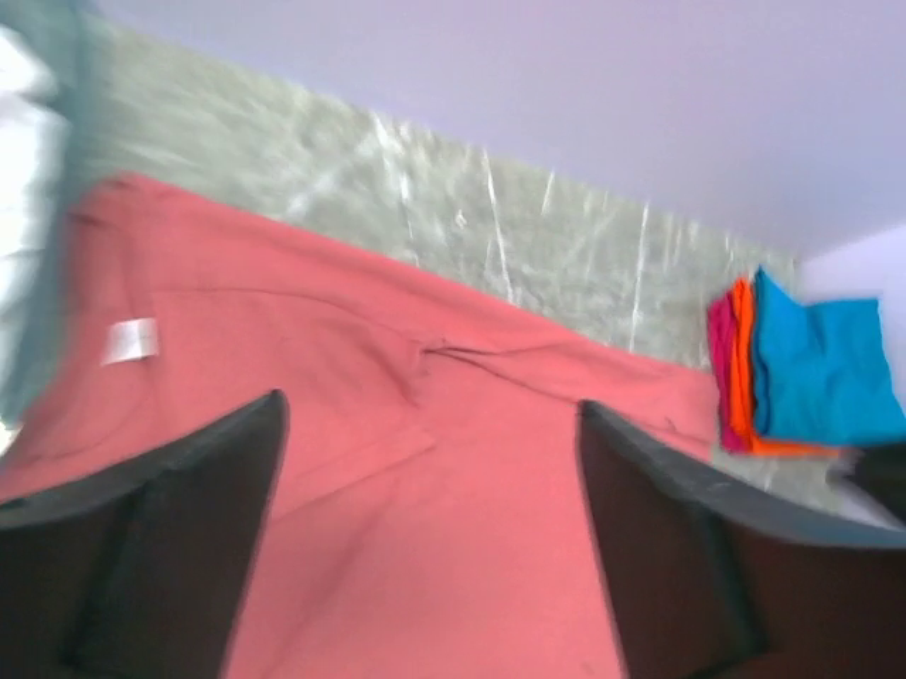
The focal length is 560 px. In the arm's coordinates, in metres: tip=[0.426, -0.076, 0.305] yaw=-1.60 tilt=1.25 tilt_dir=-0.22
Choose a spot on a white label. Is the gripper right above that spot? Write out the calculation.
White label: at (130, 340)
Spot straight below the gripper: (239, 476)
Offset right in the image: about -0.084 m
Offset up in the image: about 0.087 m
Image right, in the arm's axes = (cos(yaw), sin(yaw)) = (cos(-1.60), sin(-1.60)) = (-0.029, -1.000)
Image up, in the arm's axes = (-sin(yaw), cos(yaw)) = (1.000, -0.029)
Move = offset right * image right + offset up * image up = -0.084 * (-0.029, -1.000) + 0.087 * (1.000, -0.029) = (0.089, 0.081) m
Goal = tip + move = (0.426, -0.076) + (0.089, 0.081) = (0.515, 0.005) m
Distance to move = sqrt(0.089^2 + 0.081^2) = 0.120 m
Lined up (within 0.02 m)? 0.120 >= 0.02, so no
